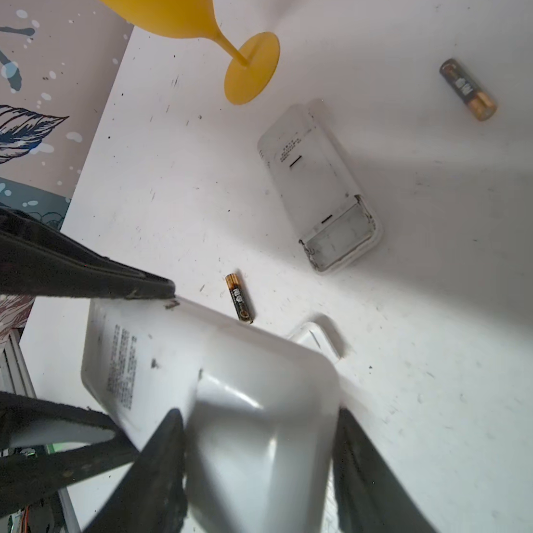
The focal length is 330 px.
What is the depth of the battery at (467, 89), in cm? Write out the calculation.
True span ≈ 4.4 cm
Opposite edges: (444, 61), (490, 116)
Apparent span = √((490 − 444)² + (116 − 61)²) = 72 px
Distance = focal length × true span ÷ apparent span = 330 × 4.4 ÷ 72 = 20.2 cm
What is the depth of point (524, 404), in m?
0.149
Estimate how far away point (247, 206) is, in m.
0.296
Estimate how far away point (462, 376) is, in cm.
16.6
